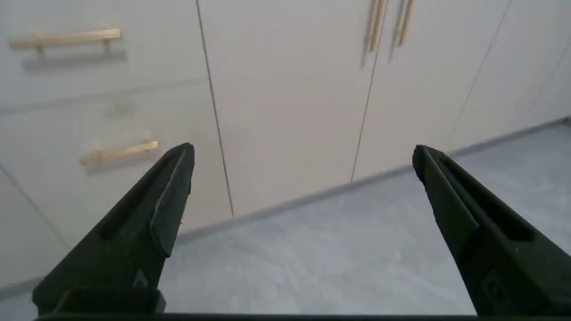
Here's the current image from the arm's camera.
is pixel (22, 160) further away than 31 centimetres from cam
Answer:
Yes.
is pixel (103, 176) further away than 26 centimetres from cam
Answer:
Yes.
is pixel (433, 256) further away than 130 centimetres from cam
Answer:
No.
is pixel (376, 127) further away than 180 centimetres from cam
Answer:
No.
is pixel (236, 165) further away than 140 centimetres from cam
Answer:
No.
